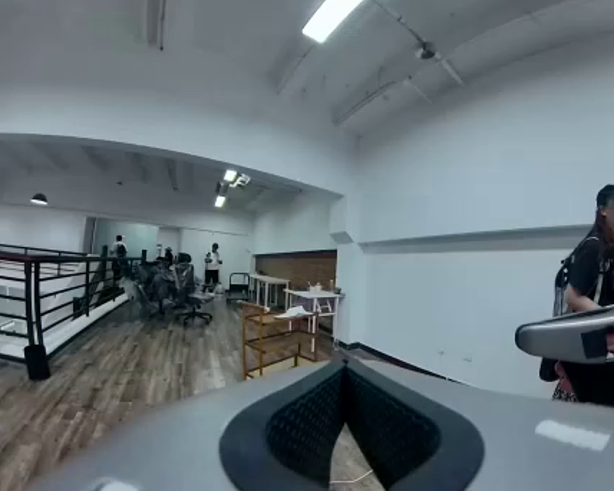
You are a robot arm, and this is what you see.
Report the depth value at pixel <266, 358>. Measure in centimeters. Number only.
239.6
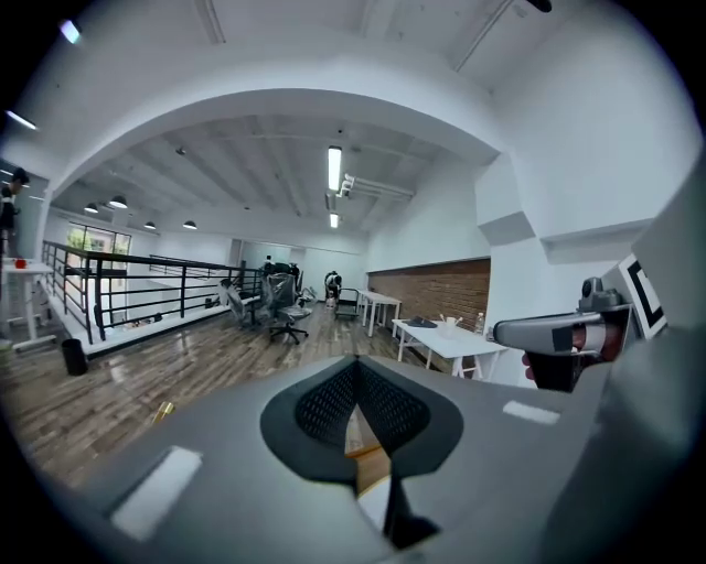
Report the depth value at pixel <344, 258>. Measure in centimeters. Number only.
548.8
